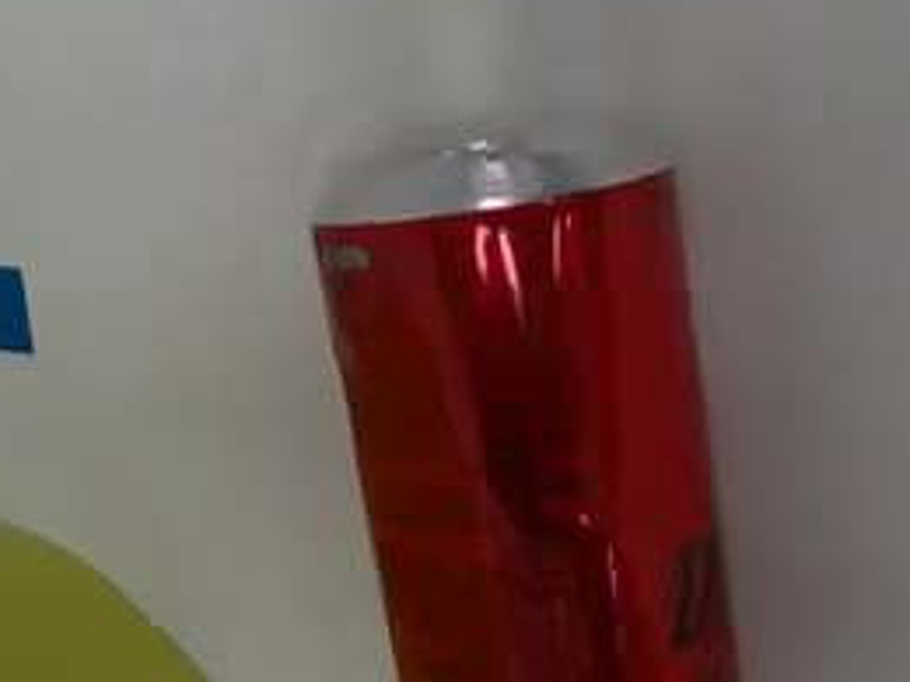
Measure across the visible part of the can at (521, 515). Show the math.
True size ~ 4.9 cm
Endpoints: (374, 540), (712, 483)
Size in pixels = sqrt((712 - 374)**2 + (540 - 483)**2) = 343 px
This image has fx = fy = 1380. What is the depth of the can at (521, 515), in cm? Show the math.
Distance = focal length * true size / size in pixels = 1380 * 4.9 / 343 = 19.7 cm
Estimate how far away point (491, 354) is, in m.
0.179
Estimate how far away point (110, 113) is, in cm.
26.0
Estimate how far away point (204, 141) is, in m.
0.252
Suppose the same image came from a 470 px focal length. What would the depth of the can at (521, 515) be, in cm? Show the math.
Distance = focal length * true size / size in pixels = 470 * 4.9 / 343 = 6.7 cm
